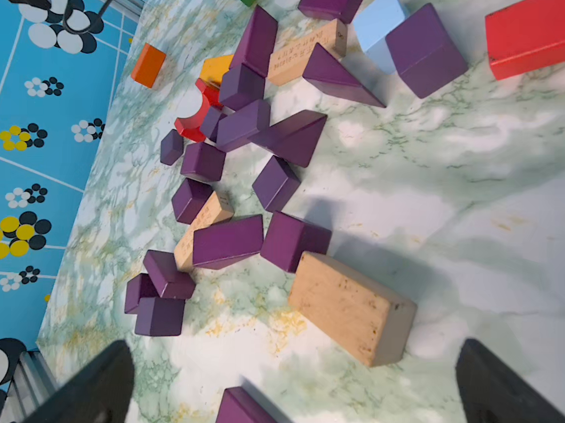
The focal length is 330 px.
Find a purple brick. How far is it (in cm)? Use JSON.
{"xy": [428, 59], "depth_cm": 17.4}
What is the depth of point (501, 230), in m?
0.154
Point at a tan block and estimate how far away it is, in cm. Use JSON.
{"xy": [354, 308], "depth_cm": 15.9}
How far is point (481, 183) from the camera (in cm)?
16.5
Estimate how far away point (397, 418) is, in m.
0.159
